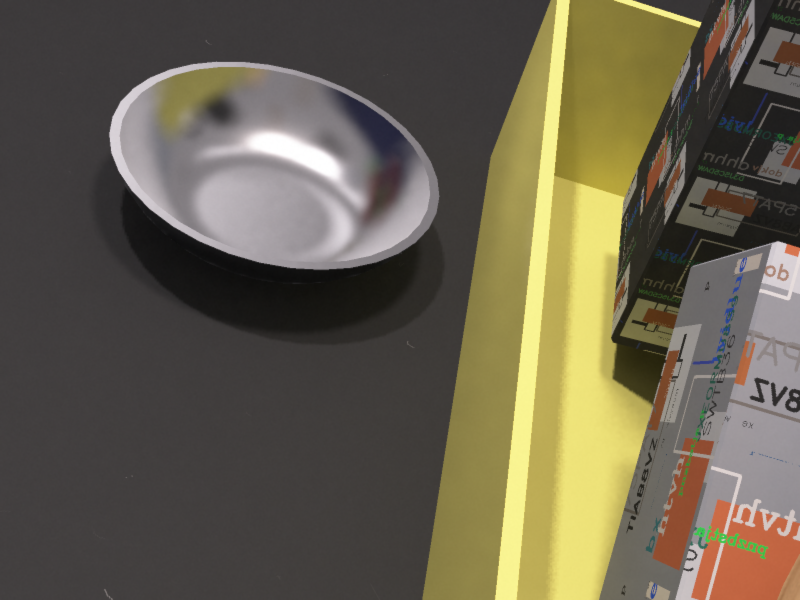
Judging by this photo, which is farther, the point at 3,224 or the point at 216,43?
the point at 216,43

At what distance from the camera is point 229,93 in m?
0.461

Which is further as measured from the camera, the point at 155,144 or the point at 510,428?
the point at 155,144

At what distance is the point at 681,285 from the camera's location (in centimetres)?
39.6

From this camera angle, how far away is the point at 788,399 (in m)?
0.294

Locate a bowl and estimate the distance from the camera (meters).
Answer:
[272,171], 0.459 meters

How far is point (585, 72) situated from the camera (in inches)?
18.76

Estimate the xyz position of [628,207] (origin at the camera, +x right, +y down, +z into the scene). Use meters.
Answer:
(0.073, -0.030, 0.446)

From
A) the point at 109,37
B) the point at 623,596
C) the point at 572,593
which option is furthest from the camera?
the point at 109,37

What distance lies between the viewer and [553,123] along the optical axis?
39.1 cm

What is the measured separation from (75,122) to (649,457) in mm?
226

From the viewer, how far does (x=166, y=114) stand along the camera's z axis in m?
0.446

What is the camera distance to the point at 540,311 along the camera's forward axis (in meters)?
0.326

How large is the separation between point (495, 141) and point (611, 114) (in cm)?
5.0

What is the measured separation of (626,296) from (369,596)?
12.4cm

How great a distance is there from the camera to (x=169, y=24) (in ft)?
1.694

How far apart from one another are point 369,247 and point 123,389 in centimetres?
9.7

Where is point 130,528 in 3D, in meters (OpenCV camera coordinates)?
(-0.066, 0.056, 0.342)
